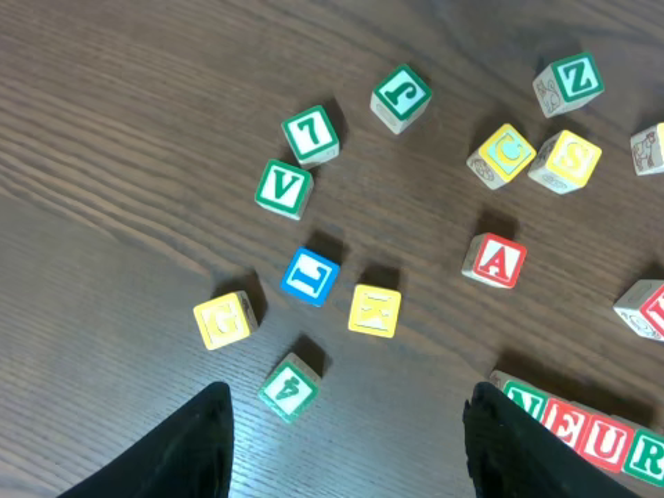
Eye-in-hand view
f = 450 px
Which way, left or right, would the yellow cube at 372,313 travel in the picture if someone kicked it straight at the green block at 652,458?
a: left
b: right

b

Starting from the centre of the picture, which direction leads away from the red-lettered wooden cube at 495,256, left or right?
a: right
b: left

b

Which side of the green block at 652,458, left or right from the camera's view, can a gripper come in from sideways with no risk of bumping the yellow-topped cube at 504,154?
a: left
b: right

b

To push the yellow-topped cube at 504,154 off the nearer of the photo's left and right edges, which side of it do I poke, left or right?
a: left
b: right

a

